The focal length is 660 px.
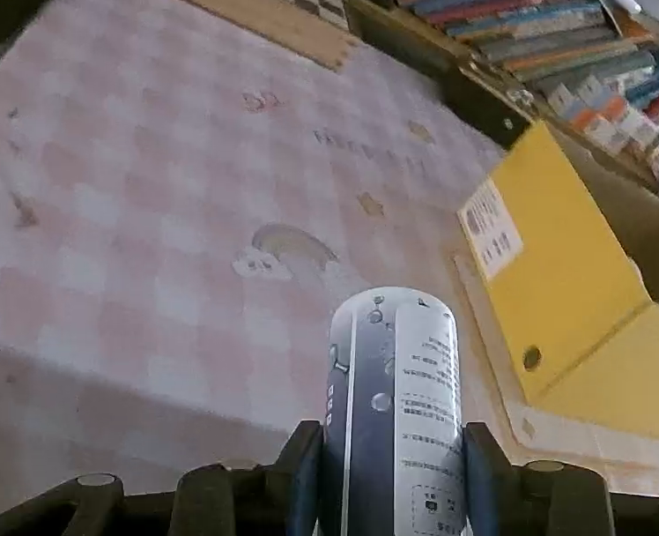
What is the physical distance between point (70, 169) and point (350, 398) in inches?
10.97

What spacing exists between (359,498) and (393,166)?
18.92 inches

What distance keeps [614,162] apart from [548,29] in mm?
240

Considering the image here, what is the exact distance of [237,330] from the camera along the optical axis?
1.122 ft

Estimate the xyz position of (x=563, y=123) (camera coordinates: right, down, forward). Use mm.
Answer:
(341, -214, 912)

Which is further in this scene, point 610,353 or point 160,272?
point 610,353

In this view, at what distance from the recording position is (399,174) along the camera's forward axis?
0.572 meters

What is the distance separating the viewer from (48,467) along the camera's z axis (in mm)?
312

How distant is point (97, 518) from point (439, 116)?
0.704m

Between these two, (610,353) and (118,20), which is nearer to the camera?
(610,353)

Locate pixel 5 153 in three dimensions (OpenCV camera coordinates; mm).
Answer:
(-182, -64, 333)

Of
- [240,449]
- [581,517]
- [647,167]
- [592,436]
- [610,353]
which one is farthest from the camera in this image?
[647,167]

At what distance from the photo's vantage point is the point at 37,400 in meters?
0.281

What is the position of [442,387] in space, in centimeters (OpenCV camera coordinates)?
(2.4, 2.6, 13.8)

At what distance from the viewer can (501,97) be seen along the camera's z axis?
29.54 inches

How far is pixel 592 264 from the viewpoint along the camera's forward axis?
41.8cm

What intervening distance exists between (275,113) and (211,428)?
0.302 m

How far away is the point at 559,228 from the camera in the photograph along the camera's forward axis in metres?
0.459

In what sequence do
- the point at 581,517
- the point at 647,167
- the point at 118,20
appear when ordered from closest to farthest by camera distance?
1. the point at 581,517
2. the point at 118,20
3. the point at 647,167

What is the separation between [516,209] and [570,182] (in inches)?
2.21

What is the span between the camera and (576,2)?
849 millimetres

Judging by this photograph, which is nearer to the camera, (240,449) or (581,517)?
(581,517)

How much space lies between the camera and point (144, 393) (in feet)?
0.936
